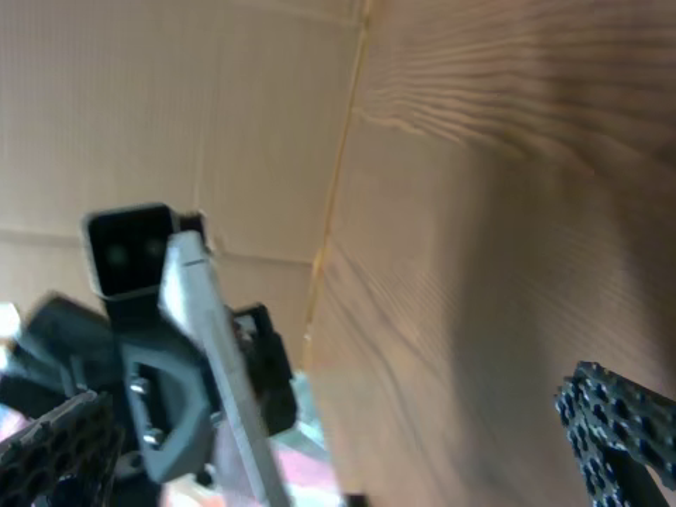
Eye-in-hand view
The spot at (149, 266) has a depth from the camera of 21.9 cm.
The z-distance from the camera to the brown cardboard wall near (127, 114) is 63.5 cm.
From the brown cardboard wall near (127, 114) to the spot at (304, 124) it is 25.7 cm.
The segment joining the spot at (554, 199) and the spot at (149, 266) has a length of 22.7 cm.
